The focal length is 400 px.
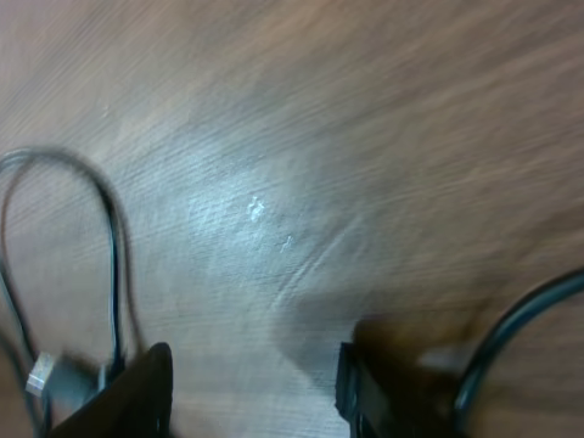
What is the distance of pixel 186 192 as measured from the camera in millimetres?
123

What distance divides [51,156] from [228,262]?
0.10 m

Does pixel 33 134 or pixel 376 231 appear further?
pixel 33 134

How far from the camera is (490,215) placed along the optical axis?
0.08 meters

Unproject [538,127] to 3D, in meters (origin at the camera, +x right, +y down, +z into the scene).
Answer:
(0.046, -0.017, 0.077)

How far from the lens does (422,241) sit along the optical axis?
8.9 cm

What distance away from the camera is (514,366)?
8.2 centimetres

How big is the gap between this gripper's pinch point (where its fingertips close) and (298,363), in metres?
0.02

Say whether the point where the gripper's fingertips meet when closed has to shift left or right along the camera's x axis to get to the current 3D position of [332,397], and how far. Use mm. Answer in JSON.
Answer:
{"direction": "right", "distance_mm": 18}

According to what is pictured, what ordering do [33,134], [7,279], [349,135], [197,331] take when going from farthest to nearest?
[7,279], [33,134], [197,331], [349,135]

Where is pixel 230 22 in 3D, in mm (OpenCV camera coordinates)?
(-17, -55, 109)

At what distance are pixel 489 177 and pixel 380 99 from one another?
29 millimetres

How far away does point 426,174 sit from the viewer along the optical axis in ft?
0.29

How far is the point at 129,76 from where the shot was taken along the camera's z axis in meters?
0.13

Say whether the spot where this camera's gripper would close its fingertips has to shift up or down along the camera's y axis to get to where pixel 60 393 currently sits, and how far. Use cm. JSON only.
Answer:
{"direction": "down", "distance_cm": 4.6}

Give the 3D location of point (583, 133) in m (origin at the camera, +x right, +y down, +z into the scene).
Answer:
(0.052, -0.015, 0.074)

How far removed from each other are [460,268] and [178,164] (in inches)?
3.37

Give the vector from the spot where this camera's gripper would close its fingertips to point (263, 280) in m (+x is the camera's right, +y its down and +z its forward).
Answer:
(-0.001, -0.017, 0.017)

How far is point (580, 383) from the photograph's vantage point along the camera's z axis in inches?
3.05

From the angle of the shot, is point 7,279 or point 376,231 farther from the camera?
point 7,279

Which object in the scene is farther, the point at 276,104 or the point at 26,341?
the point at 26,341

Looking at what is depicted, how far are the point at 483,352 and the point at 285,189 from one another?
58 millimetres

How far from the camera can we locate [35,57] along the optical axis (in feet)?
0.53

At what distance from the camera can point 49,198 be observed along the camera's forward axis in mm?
164

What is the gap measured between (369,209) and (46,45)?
0.15 metres

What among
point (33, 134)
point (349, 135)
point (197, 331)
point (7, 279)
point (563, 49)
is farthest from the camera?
point (7, 279)
